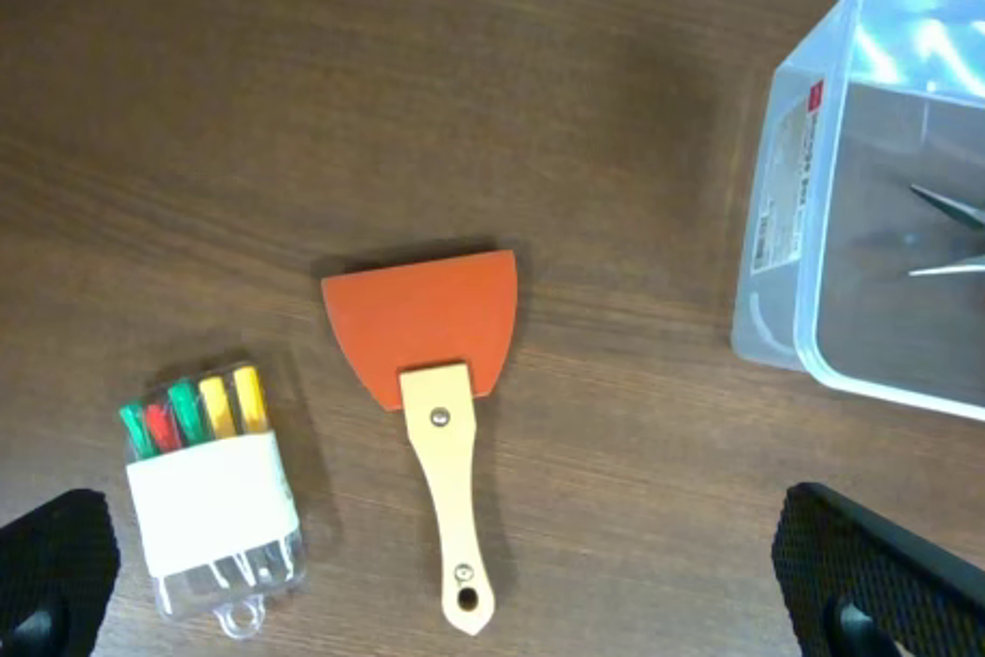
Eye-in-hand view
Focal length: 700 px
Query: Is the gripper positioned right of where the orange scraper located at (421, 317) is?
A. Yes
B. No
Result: A
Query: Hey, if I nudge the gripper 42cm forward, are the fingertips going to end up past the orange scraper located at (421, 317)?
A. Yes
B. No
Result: A
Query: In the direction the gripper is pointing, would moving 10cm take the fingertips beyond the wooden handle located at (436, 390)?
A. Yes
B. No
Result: B
